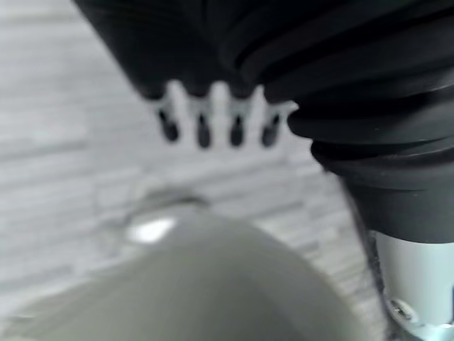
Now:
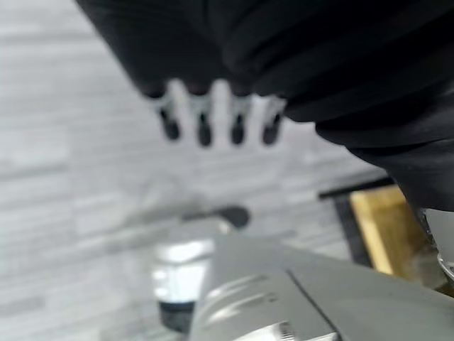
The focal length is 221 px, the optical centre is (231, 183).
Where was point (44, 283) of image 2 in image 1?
[73, 252]
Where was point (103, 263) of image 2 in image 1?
[127, 233]
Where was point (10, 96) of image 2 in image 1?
[25, 76]
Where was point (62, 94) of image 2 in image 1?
[76, 74]
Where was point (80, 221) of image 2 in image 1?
[103, 194]
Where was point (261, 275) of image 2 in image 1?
moved
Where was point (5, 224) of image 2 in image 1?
[31, 199]
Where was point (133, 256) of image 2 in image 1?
[155, 226]
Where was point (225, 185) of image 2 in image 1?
[236, 160]
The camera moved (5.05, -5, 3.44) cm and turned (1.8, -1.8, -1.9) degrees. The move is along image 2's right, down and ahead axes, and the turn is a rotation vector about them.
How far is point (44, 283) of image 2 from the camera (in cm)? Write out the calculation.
Same point in image 1: (73, 252)
Lens distortion: small
Corrected for the turn = (73, 252) rotated by (-1.8, 1.8, 1.9) degrees = (80, 253)
Shift in x = 80 − 44 = 36 px
Pixels from centre = 80 − 231 = -151 px
Depth = (focal length × move right − pixels from centre × move ahead) / shift = (221 × 5.05 − (-151) × 3.44) / 36 = (1116.05 − (-519.44)) / 36 = 1635.49 / 36 = 45.4 cm
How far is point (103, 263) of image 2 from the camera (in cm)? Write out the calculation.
Same point in image 1: (127, 233)
Lens distortion: small
Corrected for the turn = (127, 233) rotated by (-1.8, 1.8, 1.9) degrees = (133, 236)
Shift in x = 133 − 103 = 30 px
Pixels from centre = 133 − 231 = -98 px
Depth = (focal length × move right − pixels from centre × move ahead) / shift = (221 × 5.05 − (-98) × 3.44) / 30 = (1116.05 − (-337.12)) / 30 = 1453.17 / 30 = 48.4 cm
